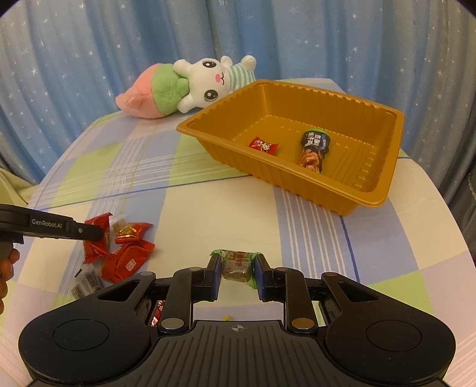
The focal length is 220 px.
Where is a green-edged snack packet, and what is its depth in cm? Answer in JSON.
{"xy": [237, 263], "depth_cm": 13.3}
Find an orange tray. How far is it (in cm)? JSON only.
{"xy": [276, 112], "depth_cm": 38.8}
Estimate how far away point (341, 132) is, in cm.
32.6
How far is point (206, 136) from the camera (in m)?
0.261
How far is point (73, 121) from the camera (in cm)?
70.8
